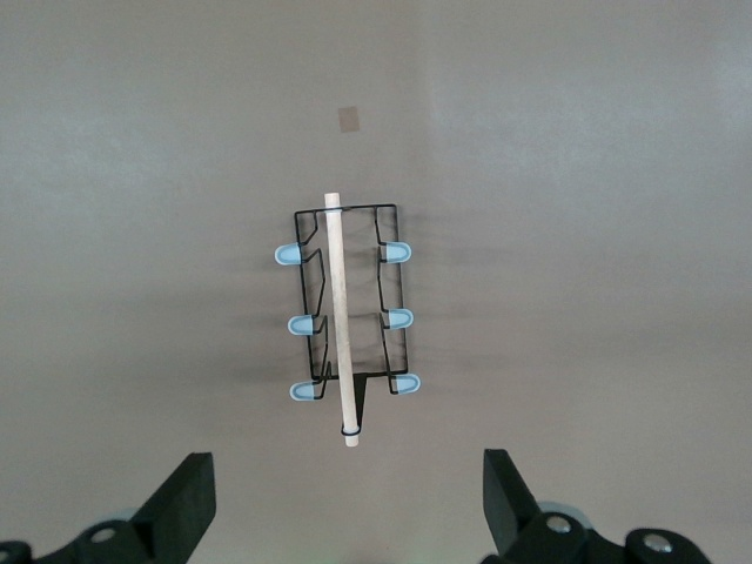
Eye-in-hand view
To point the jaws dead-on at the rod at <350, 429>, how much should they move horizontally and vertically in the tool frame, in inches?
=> 0.8 in to the left, 4.3 in down
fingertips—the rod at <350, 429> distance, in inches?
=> about 12.3 in
